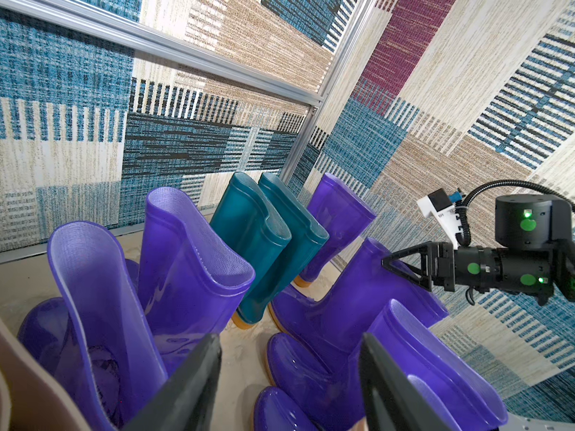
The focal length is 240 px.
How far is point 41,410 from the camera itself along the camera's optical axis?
144 mm

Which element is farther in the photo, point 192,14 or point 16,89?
point 192,14

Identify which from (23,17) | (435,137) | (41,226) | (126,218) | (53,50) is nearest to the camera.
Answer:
(23,17)

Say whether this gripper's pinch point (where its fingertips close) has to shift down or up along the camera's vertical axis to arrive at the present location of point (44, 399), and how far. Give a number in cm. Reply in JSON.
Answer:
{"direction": "down", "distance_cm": 4.8}

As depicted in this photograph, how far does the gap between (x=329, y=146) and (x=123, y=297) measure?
75.2cm

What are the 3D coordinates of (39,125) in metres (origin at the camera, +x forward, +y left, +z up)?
(0.374, 0.383, 0.131)

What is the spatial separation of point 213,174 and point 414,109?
0.592 m

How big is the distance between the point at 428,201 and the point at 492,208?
0.344 metres

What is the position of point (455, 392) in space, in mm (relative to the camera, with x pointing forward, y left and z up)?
(290, -201, -198)

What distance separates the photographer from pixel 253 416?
1.327 ft

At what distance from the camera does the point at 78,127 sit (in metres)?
0.410

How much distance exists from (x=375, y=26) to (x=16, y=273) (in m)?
0.965

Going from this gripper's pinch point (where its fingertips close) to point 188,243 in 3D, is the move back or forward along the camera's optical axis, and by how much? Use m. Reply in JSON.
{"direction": "forward", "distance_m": 0.159}

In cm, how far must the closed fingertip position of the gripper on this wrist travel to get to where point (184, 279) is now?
20.0

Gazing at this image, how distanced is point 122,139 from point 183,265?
1.145 feet

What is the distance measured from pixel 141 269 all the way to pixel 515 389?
0.938m

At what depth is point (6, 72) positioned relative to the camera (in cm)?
31.8

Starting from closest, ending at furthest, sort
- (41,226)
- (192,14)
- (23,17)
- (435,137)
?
(23,17)
(192,14)
(41,226)
(435,137)

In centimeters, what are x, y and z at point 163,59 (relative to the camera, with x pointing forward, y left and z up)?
(43.2, 22.3, 26.3)

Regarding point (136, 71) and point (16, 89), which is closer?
point (16, 89)

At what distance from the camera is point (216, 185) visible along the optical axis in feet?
2.396

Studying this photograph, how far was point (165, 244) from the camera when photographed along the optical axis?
0.929ft

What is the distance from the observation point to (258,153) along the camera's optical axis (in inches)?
30.46

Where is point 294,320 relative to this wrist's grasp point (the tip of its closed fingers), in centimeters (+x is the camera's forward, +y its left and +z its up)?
(44.8, -1.3, -17.1)

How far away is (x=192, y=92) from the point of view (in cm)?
50.7

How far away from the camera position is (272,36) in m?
0.548
